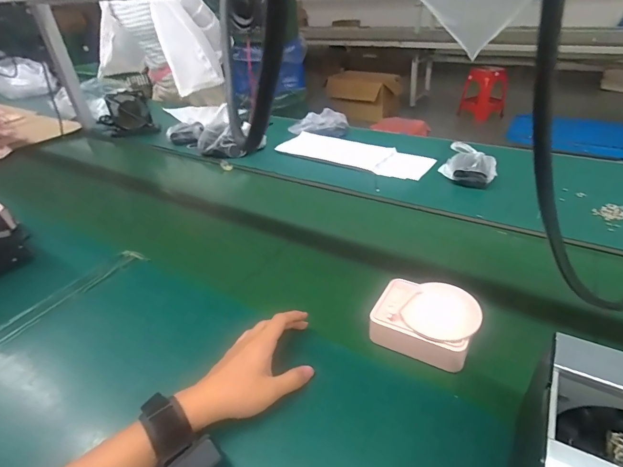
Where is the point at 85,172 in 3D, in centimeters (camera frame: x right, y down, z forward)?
(-76.7, -20.9, 131.8)

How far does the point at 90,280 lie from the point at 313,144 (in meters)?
0.648

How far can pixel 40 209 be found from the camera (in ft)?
4.229

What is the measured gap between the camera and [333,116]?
1.123 m

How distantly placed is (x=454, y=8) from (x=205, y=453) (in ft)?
2.268

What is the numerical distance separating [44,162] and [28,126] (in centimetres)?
19.4

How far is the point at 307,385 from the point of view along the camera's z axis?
0.440m

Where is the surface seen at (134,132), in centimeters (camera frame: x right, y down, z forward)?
(-57.2, -33.0, 124.8)

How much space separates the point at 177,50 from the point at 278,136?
55.1 centimetres

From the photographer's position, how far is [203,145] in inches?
41.94

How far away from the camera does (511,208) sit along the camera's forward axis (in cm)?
71.5

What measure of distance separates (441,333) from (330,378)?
14.9cm

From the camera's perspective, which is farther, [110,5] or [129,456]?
[110,5]

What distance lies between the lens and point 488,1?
53.8 centimetres

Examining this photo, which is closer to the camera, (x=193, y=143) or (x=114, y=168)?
(x=193, y=143)

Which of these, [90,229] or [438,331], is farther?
[90,229]

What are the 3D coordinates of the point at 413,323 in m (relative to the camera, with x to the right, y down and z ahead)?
(0.132, 0.115, 0.456)

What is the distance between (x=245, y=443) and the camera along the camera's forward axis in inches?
15.24

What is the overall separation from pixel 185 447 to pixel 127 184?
1.279 m

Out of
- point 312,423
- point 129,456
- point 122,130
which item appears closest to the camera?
point 129,456

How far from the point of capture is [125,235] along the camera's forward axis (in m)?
1.562

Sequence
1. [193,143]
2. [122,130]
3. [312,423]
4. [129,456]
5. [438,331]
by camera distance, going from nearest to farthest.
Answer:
1. [129,456]
2. [312,423]
3. [438,331]
4. [193,143]
5. [122,130]

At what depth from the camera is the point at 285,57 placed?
100.81 inches
